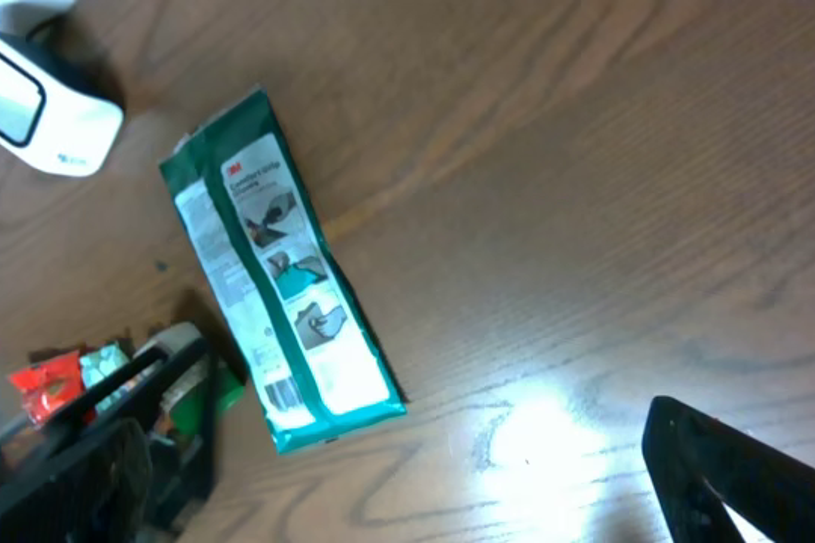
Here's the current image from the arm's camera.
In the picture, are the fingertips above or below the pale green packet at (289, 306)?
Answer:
below
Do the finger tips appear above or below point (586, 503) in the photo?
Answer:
above
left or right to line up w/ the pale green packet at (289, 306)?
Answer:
left
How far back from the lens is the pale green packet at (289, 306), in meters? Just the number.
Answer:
0.423
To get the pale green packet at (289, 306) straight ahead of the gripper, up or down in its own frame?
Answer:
down
